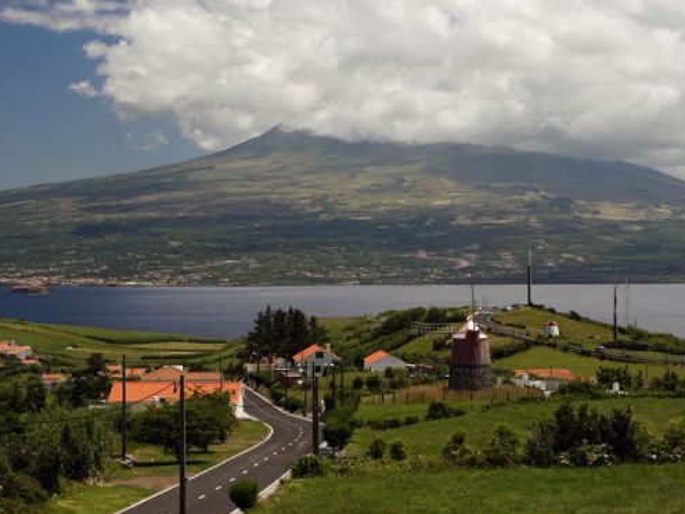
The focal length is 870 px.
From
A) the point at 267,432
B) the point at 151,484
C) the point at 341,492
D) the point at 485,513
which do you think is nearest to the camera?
the point at 485,513

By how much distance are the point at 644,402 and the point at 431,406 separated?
15.6 metres

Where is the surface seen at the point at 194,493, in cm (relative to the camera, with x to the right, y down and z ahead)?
(-825, 1322, 4943)

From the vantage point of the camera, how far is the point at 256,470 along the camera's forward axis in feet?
187

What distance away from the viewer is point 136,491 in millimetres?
53090

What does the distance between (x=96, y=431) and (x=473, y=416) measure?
81.6ft

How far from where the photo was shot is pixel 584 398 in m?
60.7

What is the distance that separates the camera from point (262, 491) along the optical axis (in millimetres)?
46459

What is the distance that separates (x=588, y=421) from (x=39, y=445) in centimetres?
3112

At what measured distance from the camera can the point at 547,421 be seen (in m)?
42.7

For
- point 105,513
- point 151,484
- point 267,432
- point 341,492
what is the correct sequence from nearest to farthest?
point 341,492, point 105,513, point 151,484, point 267,432

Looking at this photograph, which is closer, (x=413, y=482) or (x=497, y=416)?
(x=413, y=482)

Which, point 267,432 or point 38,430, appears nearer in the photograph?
point 38,430

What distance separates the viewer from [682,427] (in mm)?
41605

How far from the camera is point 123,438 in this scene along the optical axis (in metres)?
62.3

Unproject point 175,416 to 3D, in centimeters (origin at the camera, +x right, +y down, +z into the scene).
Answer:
(-1224, 1165, 6469)

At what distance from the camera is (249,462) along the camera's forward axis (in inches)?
2424

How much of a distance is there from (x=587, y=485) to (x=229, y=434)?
46.9m

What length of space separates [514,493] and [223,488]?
21.3 metres

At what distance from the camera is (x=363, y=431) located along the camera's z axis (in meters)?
63.7

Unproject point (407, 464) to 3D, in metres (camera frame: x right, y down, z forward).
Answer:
(3.24, 10.28, 43.44)

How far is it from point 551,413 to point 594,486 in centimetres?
1950
